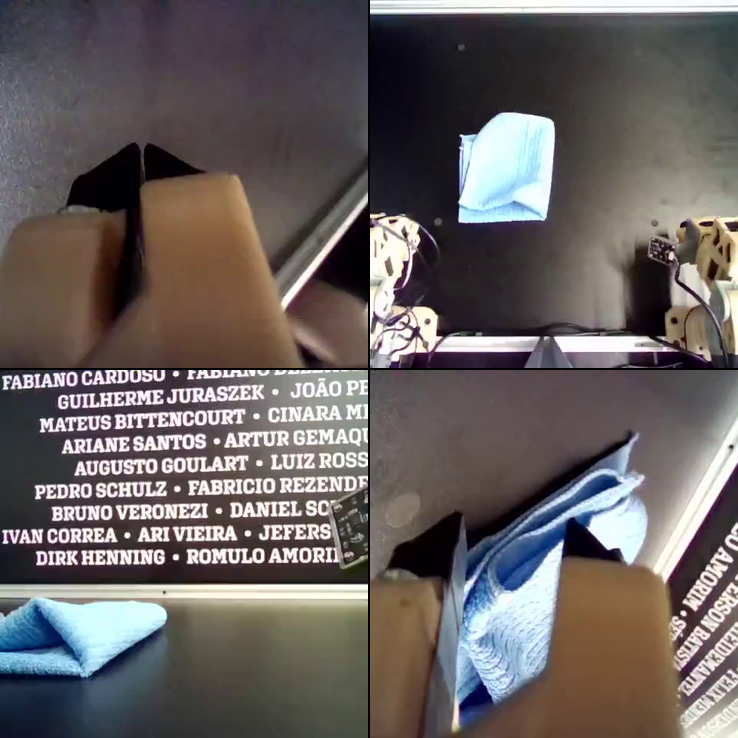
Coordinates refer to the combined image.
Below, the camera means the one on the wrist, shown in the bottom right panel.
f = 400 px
- Compared with point (705, 535), is point (725, 664) closer to the camera? Write 1 for yes and 0 for no.
- 0
- Is point (725, 630) at less than 13 in from the camera? Write 1 for yes and 0 for no.
- 0
- How far is point (725, 664) from point (705, 535), in inches?
- About 10.6 in
- I'd like the distance from the camera to point (732, 594). Give it in inches.
- About 27.0 in
- How far does point (700, 597) lie from the point of view of this shot, in inches?
- About 28.7 in
- Tell me how far it is between point (725, 630) and point (700, 597). Give it in inches.
- About 2.9 in
